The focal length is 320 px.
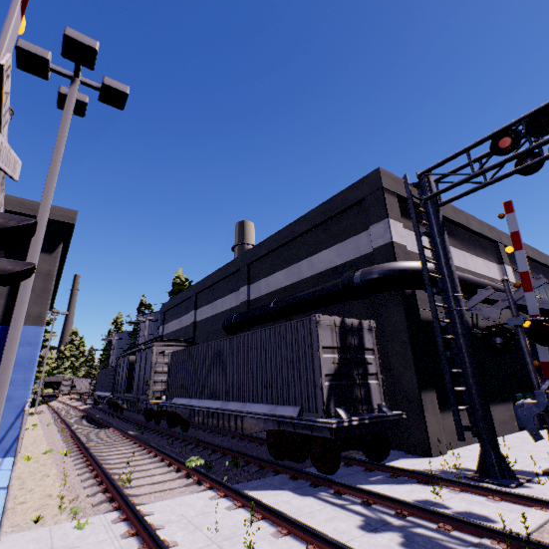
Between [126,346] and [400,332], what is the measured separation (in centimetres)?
5849

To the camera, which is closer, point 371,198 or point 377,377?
point 377,377

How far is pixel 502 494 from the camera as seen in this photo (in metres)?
6.94

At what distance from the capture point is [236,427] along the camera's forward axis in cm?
1131

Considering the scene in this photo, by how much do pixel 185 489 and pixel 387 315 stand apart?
8726mm

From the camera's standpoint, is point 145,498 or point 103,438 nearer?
point 145,498

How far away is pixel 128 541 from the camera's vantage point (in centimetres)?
535

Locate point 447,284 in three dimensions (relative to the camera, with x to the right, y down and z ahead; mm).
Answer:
(5110, 282, 9625)

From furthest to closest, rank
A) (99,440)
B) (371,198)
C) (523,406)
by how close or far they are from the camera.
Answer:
1. (99,440)
2. (371,198)
3. (523,406)

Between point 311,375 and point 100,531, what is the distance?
546 centimetres

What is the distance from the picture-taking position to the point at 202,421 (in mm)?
13476

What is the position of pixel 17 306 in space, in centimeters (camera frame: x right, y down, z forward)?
(-483, 60, 584)

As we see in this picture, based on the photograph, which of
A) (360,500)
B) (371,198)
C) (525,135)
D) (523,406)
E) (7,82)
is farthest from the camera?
(371,198)

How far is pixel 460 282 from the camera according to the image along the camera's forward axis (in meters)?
12.5

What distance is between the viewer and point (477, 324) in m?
15.5

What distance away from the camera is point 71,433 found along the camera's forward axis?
53.4ft

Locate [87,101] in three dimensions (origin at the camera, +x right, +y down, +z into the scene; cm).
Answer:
(-513, -475, 837)

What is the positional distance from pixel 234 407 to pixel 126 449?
5268mm

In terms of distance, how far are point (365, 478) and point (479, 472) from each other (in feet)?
9.04

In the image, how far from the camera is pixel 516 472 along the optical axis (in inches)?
346

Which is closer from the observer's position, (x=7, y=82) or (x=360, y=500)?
(x=7, y=82)

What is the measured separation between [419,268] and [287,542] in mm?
9048

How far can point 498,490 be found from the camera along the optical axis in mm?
6975
